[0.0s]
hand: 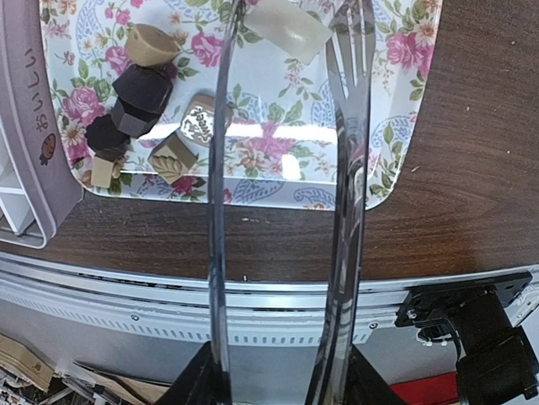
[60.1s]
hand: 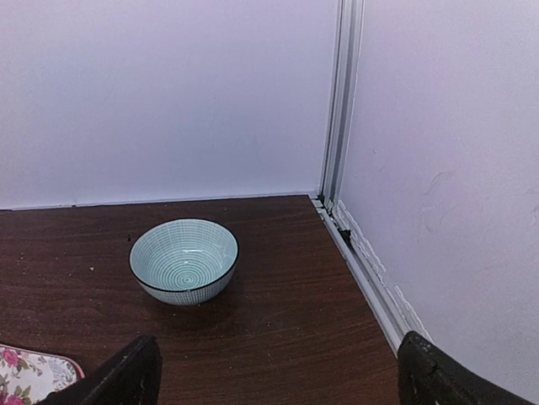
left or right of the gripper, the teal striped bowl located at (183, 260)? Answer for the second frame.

left

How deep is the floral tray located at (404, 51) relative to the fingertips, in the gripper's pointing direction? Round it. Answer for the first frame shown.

around 9 centimeters

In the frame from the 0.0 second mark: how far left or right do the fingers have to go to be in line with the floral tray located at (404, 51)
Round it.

right 7 centimeters

